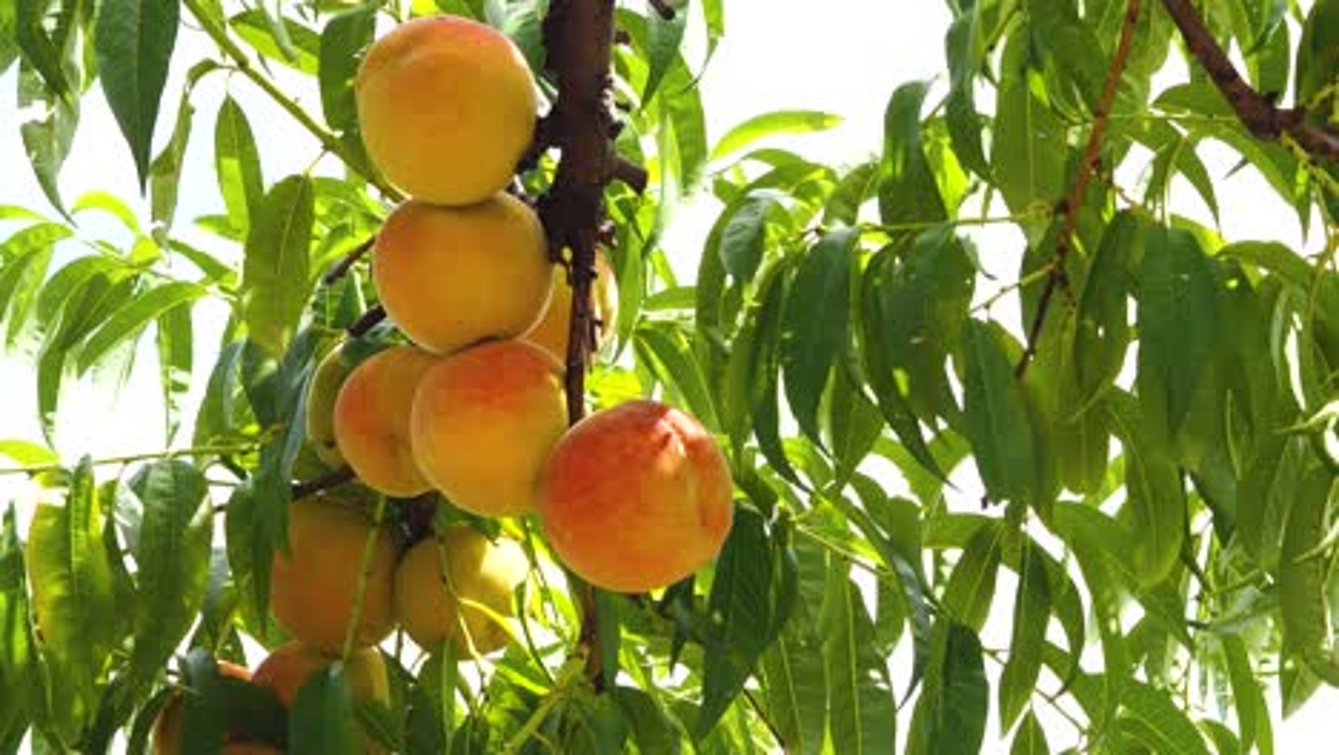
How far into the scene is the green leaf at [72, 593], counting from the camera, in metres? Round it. approx. 1.3 m
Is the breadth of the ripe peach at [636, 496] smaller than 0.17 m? yep
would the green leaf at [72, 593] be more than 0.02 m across yep
